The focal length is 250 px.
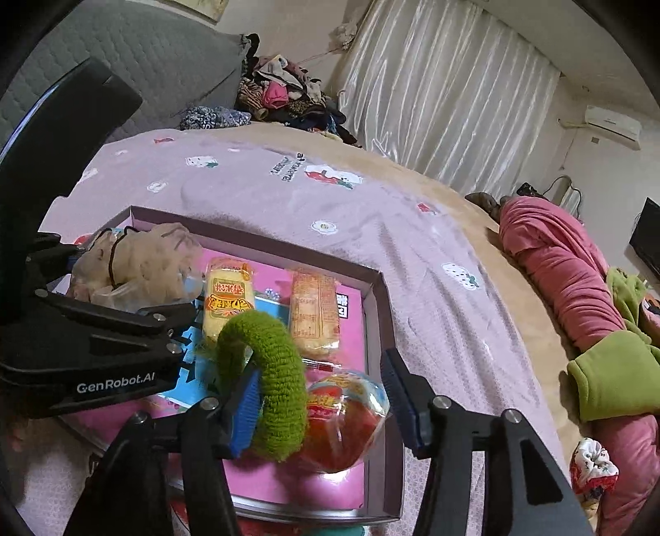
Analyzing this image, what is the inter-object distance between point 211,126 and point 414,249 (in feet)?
3.163

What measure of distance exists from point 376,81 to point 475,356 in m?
2.368

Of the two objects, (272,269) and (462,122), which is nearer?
(272,269)

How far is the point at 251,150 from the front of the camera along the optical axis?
552 mm

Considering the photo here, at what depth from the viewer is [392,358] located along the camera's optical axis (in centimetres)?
10.3

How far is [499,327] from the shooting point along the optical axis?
0.303 meters

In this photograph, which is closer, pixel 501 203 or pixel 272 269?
pixel 272 269

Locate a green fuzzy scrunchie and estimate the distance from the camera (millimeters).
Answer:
[268,371], 99 millimeters

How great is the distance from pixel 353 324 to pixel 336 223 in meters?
0.182

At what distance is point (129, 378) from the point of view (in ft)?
0.231

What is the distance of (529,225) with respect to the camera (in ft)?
1.750

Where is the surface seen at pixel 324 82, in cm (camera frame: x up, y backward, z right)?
(188.5, -175.1, -2.7)

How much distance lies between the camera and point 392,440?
0.138 metres

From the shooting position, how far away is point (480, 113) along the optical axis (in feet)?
5.615

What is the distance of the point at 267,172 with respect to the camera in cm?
45.7

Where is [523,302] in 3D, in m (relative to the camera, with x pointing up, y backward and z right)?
(-0.030, -0.424, 0.419)

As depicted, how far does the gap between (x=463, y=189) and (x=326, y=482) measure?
2.836 meters

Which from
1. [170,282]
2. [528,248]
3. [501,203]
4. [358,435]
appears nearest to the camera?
[358,435]

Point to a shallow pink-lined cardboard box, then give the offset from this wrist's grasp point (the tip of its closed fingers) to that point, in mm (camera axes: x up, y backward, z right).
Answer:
[373, 313], offset (13, -109, 43)
